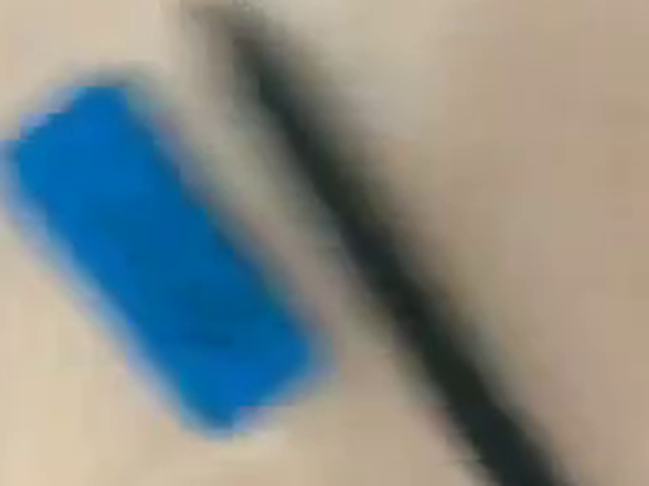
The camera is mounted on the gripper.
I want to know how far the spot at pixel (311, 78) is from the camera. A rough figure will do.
The spot at pixel (311, 78) sits about 16 centimeters away.
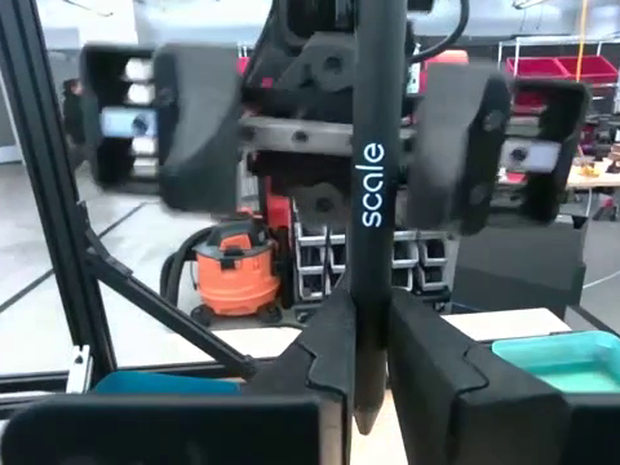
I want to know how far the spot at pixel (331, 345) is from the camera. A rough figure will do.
The spot at pixel (331, 345) sits about 7 centimeters away.
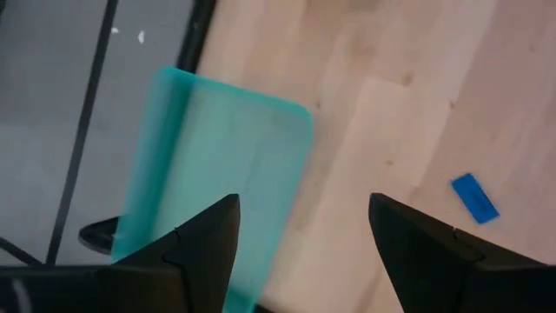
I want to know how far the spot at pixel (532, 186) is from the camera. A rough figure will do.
The spot at pixel (532, 186) sits about 27 centimeters away.
